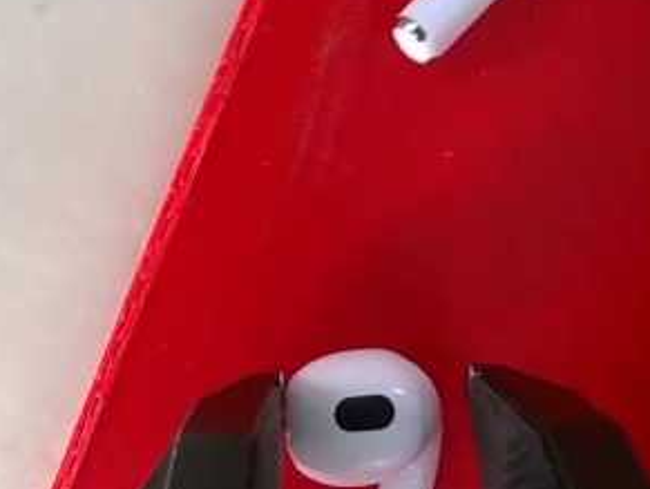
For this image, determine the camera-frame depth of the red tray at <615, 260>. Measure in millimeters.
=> 112 mm
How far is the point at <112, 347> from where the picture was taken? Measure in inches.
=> 4.2 in
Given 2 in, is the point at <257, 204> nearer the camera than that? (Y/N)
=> N
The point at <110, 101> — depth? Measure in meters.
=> 0.105 m
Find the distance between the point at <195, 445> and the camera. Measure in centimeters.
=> 7.4 cm
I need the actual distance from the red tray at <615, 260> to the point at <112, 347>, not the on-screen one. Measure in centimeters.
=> 6.3 cm
